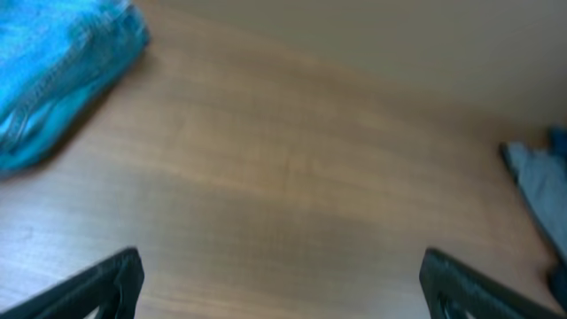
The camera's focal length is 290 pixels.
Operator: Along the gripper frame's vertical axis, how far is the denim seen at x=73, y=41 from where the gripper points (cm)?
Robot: Move the gripper 5.0 centimetres up.
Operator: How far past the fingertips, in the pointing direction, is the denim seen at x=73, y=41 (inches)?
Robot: Looks like 11.8 inches.
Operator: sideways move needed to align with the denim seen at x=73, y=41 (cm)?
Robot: Should be 25.3 centimetres to the left.
